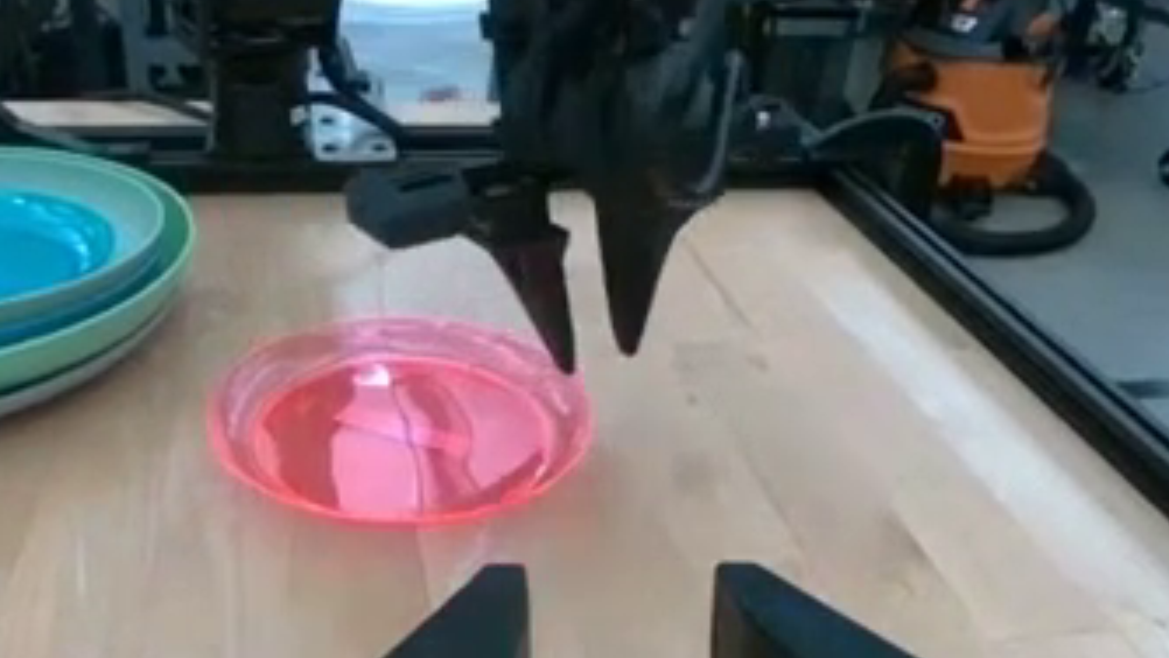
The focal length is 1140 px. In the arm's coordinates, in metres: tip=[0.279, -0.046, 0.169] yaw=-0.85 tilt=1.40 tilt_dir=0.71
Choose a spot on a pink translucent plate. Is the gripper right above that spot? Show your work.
Pink translucent plate: pixel (397, 421)
Spot straight below the gripper: below the picture
Gap right in the picture ≈ -0.048 m
Gap up in the picture ≈ 0.329 m
Picture right, in the arm's axes = (cos(yaw), sin(yaw)) = (cos(-0.85), sin(-0.85)) = (0.660, -0.751)
Picture up, in the arm's axes = (-sin(yaw), cos(yaw)) = (0.751, 0.660)
Move = gap right × picture right + gap up × picture up = -0.048 × (0.660, -0.751) + 0.329 × (0.751, 0.660) = (0.215, 0.253) m
New position = tip + move = (0.279, -0.046) + (0.215, 0.253) = (0.494, 0.207) m
Distance to move = √(0.215² + 0.253²) = 0.332 m
Lined up (within 0.02 m)? 0.332 ≥ 0.02, so no
